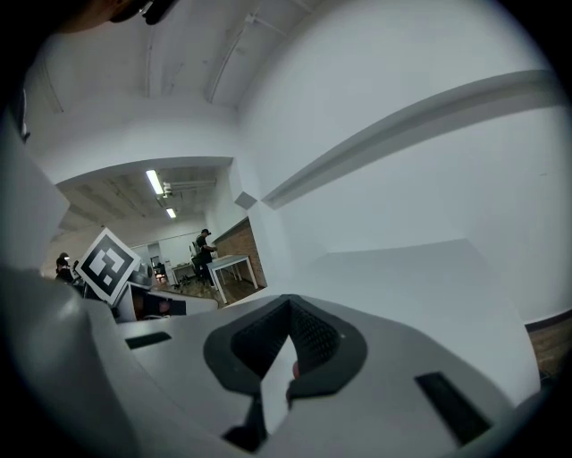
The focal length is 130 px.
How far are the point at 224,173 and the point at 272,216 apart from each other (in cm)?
183.2

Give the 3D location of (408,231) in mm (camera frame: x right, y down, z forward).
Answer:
(738, 7, 673)

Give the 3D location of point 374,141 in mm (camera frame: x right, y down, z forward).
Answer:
(546, -565, 694)

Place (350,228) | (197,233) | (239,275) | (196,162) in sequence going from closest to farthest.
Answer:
(350,228)
(196,162)
(239,275)
(197,233)

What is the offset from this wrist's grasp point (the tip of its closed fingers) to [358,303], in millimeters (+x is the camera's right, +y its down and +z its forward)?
(249, 201, 298)

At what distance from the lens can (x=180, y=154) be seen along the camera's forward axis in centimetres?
117.6

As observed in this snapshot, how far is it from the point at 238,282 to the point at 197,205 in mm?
3874

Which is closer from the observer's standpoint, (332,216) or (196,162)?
(332,216)

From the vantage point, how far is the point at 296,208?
1391 millimetres

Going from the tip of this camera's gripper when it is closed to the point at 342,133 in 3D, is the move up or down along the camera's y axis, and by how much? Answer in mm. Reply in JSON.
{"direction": "up", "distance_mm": 649}

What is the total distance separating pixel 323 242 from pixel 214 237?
4.888 metres

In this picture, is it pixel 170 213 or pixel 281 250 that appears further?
pixel 170 213

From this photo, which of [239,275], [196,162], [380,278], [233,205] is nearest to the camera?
[380,278]

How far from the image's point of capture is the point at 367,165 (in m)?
0.775

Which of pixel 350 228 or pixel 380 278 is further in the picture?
pixel 350 228

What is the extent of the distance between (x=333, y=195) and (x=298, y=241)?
26.09 inches

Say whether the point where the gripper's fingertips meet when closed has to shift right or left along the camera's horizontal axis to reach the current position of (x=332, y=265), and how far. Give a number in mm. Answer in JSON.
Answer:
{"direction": "right", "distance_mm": 304}

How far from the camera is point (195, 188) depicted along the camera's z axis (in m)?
3.304

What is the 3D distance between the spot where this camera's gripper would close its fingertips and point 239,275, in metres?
4.052

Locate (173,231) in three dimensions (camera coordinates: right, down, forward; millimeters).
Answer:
(-5186, 54, 5065)

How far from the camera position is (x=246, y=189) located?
1.543 m

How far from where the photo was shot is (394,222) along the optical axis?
73.2cm

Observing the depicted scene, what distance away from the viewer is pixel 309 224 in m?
1.301

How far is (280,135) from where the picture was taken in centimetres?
111.0

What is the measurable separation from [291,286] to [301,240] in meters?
0.750

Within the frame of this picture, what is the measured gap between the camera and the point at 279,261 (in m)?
1.648

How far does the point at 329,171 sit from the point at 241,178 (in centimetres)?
104.2
